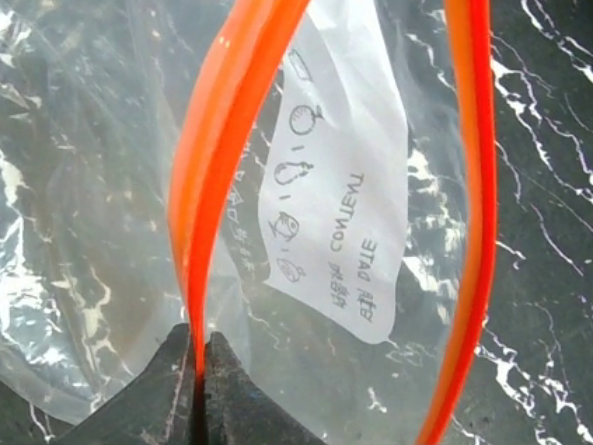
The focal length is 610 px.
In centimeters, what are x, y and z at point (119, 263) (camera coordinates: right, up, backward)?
(-10.0, -2.3, -33.2)

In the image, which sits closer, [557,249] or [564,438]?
[564,438]

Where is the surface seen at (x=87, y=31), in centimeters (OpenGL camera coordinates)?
(-13.1, 12.0, -37.4)

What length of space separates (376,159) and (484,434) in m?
0.172

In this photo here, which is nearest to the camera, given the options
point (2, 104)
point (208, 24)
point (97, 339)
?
point (97, 339)

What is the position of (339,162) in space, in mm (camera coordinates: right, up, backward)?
(25, 36, -383)

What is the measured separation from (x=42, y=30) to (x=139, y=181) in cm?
11.7

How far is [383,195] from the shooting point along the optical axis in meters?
0.384

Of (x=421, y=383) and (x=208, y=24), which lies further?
(x=208, y=24)

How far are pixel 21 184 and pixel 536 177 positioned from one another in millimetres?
321

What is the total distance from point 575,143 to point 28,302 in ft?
1.188

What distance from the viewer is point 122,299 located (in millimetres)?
326

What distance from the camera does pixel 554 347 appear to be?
382 millimetres

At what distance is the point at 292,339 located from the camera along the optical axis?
34.4 centimetres

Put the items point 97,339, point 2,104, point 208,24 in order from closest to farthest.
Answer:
1. point 97,339
2. point 2,104
3. point 208,24

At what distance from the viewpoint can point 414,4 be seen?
44.1 cm

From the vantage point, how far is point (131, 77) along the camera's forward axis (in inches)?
14.61

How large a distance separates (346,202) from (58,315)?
18.2 centimetres

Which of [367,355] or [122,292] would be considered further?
[367,355]

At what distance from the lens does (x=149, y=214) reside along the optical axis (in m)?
0.346

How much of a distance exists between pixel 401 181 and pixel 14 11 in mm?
263

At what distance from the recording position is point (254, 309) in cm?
34.5

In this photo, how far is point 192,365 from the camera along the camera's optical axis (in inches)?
4.79
